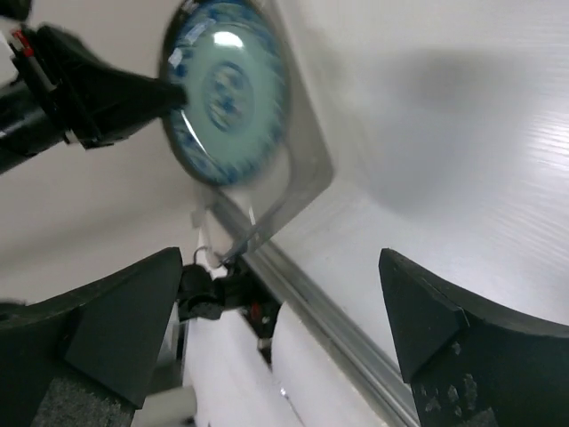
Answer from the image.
[request] Give me the depth of the point at x=379, y=208. Reply in plain English.
[reply] Around 38.8 cm.
[request] How far does the point at x=283, y=191 lie from the point of view of this shot? Reply in plain English.
[reply] Roughly 55.7 cm from the viewpoint.
[request] the depth at the point at x=240, y=337? Reply in plain English.
[reply] Somewhere near 71.0 cm.
[request] What distance separates the point at x=456, y=183 from the camera? Reply in plain English.
[reply] Somewhere near 30.9 cm.
[request] Is the point at x=182, y=217 more remote from the camera than the point at x=316, y=57?
[reply] Yes.
[request] Please tell me the depth of the point at x=102, y=22 as seen from the camera. Reply in plain English.
[reply] About 62.1 cm.
[request] How far do you reckon the point at x=240, y=337 is from the point at x=316, y=57? Reply in plain English.
[reply] Best guess: 54.2 cm.
